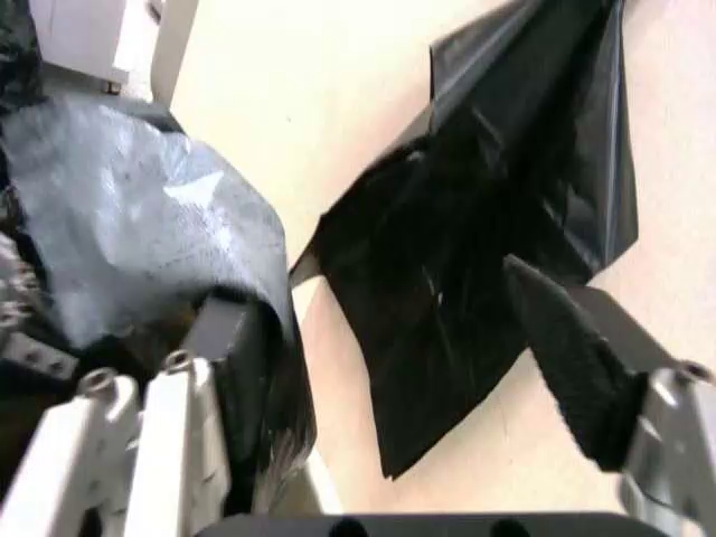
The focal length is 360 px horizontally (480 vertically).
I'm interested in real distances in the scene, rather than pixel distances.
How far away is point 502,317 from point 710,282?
0.147m

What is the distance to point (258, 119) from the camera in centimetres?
55.3

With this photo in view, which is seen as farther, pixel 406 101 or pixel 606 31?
pixel 406 101

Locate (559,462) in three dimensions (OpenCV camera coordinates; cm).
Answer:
(19.0, 13.3, 33.3)

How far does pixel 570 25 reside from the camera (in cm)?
27.5

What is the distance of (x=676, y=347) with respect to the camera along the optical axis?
0.927ft

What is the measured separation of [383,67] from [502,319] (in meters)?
0.255

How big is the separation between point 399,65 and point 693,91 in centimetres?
25.6

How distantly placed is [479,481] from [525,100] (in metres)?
0.283

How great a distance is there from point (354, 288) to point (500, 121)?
22.4 cm

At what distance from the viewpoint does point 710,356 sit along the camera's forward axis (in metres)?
0.270

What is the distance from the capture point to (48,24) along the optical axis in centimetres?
107.0

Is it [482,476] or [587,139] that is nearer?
[587,139]

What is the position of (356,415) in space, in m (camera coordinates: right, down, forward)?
(0.003, 0.141, 0.472)

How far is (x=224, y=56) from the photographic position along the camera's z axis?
1.955ft

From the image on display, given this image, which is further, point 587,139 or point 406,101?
point 406,101

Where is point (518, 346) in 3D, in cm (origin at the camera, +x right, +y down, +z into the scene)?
(13.4, 4.6, 29.5)

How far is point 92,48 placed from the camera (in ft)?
3.747

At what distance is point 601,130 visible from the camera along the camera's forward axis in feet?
0.894

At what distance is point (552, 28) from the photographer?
0.277m

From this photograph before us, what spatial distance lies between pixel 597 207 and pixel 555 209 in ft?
0.092
